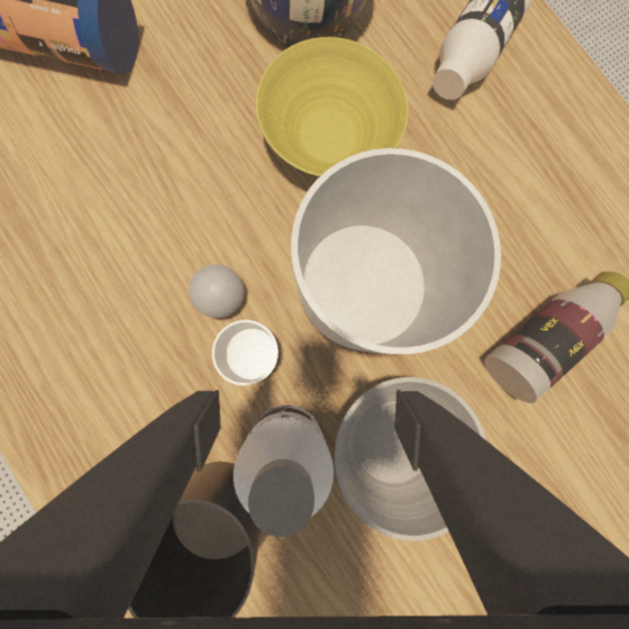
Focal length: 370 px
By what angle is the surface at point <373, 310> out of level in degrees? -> 0 deg
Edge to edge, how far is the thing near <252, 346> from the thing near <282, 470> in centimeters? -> 2.4 centimeters
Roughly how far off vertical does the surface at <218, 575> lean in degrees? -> 0 deg
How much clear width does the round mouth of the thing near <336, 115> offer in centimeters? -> 12.2 centimeters
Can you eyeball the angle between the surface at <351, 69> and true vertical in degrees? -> 41 deg
